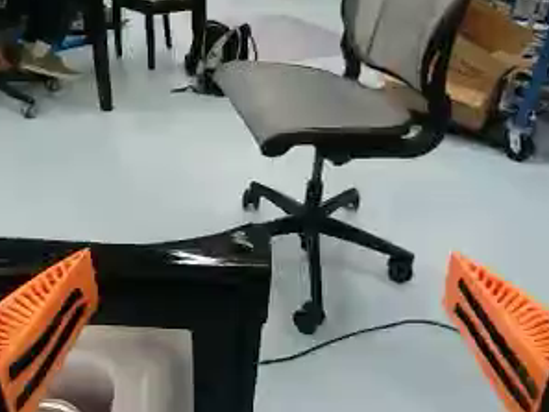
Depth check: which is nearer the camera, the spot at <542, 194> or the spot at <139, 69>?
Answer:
Comparing the spot at <542, 194> with the spot at <139, 69>, the nearer to the camera is the spot at <542, 194>.
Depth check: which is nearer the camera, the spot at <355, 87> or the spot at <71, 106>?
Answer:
Comparing the spot at <355, 87> with the spot at <71, 106>, the nearer to the camera is the spot at <355, 87>.
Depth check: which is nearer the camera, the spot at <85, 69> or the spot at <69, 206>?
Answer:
Comparing the spot at <85, 69> with the spot at <69, 206>, the nearer to the camera is the spot at <69, 206>.
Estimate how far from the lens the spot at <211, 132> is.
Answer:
From where the picture was taken, the spot at <211, 132> is about 2.16 metres away.
